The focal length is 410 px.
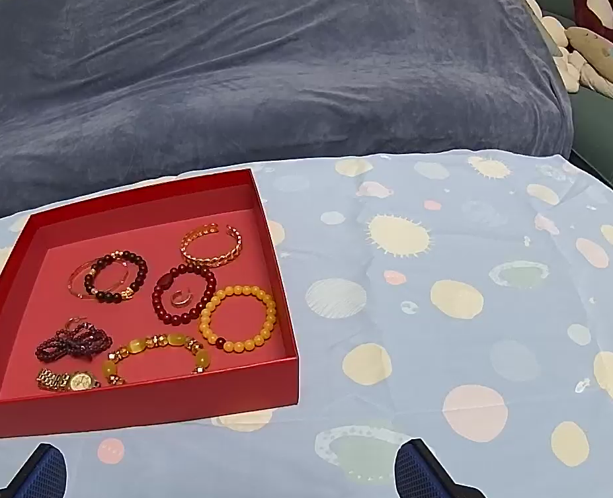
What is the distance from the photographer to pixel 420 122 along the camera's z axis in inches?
37.56

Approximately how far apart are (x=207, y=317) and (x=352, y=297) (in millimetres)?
116

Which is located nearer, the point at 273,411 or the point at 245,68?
the point at 273,411

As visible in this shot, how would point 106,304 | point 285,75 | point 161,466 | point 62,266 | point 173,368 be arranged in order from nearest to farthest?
point 161,466 → point 173,368 → point 106,304 → point 62,266 → point 285,75

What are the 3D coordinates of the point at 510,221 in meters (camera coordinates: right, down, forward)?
(0.233, -0.041, 0.427)

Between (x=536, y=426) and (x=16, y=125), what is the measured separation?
1375 mm

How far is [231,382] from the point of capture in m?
0.222

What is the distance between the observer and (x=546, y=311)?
31.9 cm

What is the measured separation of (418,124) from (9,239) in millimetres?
884

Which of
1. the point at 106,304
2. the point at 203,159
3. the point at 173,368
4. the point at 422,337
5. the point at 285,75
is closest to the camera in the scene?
the point at 173,368

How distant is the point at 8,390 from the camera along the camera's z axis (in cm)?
24.9

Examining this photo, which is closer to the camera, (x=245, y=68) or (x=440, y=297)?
(x=440, y=297)

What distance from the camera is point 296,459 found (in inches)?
8.66

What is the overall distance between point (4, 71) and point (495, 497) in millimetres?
1660

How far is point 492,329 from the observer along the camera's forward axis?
304mm

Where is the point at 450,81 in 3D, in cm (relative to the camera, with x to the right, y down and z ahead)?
(40.0, -46.5, 100.3)

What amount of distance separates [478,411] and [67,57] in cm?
142.6

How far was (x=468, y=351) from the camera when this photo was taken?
286 mm

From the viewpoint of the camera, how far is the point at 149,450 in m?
0.221

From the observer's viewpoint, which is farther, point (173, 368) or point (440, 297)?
point (440, 297)

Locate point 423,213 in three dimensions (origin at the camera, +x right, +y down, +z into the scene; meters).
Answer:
(0.126, -0.041, 0.430)

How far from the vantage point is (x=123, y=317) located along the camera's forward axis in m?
0.314

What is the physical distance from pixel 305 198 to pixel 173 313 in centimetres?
20.5
